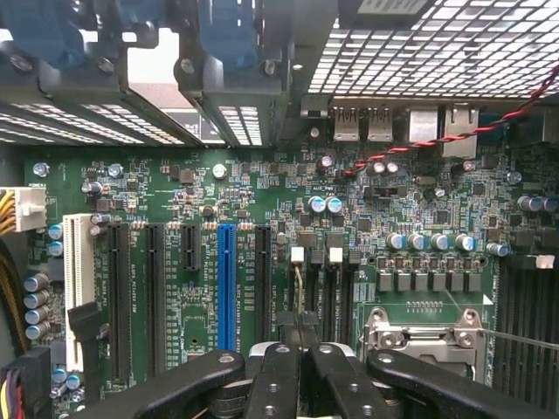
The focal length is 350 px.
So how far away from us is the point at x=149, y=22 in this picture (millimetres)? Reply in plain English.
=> In this image, the depth of the point at x=149, y=22 is roughly 81 mm.
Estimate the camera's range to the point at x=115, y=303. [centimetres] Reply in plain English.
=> Along the camera's viewing axis, the point at x=115, y=303 is 19.3 cm out.
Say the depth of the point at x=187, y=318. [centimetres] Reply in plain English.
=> The distance between the lens and the point at x=187, y=318 is 20.0 cm.
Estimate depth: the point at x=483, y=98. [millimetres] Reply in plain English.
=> From where the picture was taken, the point at x=483, y=98 is about 160 mm away.
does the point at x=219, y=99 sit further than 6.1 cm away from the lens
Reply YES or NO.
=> YES
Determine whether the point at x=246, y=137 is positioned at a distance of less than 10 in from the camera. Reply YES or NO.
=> YES
